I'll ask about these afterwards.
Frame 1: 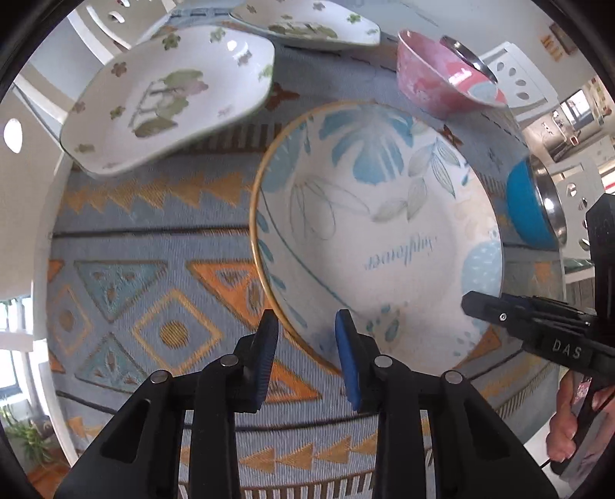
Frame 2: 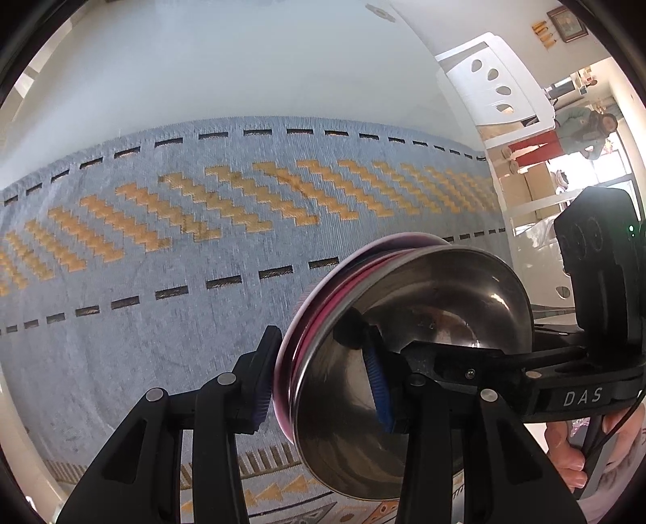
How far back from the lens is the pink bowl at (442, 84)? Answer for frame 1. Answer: From where the picture was taken, the pink bowl at (442, 84) is about 146 mm away.
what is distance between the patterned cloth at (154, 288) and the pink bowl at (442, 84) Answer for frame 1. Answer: The segment joining the patterned cloth at (154, 288) and the pink bowl at (442, 84) has a length of 284 mm.
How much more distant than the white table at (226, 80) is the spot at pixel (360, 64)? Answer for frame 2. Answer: The depth of the spot at pixel (360, 64) minus the depth of the white table at (226, 80) comes out to 69 mm.
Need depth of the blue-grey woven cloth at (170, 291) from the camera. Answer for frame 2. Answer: In camera coordinates, the blue-grey woven cloth at (170, 291) has a depth of 151 mm.
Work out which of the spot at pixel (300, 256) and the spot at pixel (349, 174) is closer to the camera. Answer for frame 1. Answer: Of the spot at pixel (300, 256) and the spot at pixel (349, 174), nearest the camera position is the spot at pixel (300, 256).
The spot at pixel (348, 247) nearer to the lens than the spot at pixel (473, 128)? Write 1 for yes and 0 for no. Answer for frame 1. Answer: 1
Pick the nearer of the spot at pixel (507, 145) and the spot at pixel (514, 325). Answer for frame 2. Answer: Comparing how far the spot at pixel (507, 145) and the spot at pixel (514, 325) are from the camera, the nearer is the spot at pixel (514, 325).
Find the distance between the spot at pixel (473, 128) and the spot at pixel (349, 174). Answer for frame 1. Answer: The distance of the spot at pixel (473, 128) from the spot at pixel (349, 174) is about 249 mm.
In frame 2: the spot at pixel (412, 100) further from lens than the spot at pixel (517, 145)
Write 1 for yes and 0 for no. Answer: 0
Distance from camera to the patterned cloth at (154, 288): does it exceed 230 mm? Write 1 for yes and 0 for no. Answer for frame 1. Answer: 0
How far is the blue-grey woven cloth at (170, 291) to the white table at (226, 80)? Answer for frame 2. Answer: The actual distance between the blue-grey woven cloth at (170, 291) and the white table at (226, 80) is close to 202 mm.
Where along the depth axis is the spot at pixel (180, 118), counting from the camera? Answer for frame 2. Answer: From the lens, the spot at pixel (180, 118) is about 159 mm away.
